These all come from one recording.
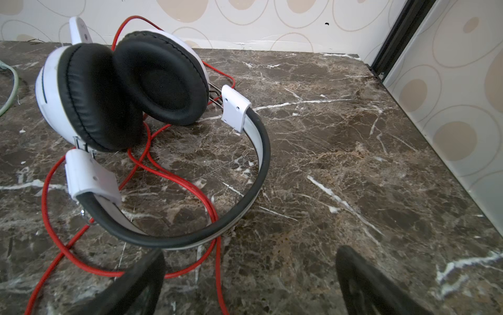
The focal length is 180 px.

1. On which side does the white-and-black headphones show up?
Left.
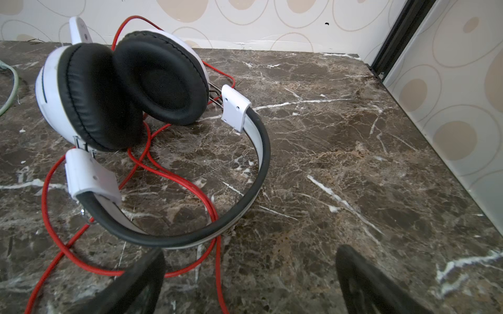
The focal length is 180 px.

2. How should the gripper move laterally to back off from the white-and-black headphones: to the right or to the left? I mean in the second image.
Right.
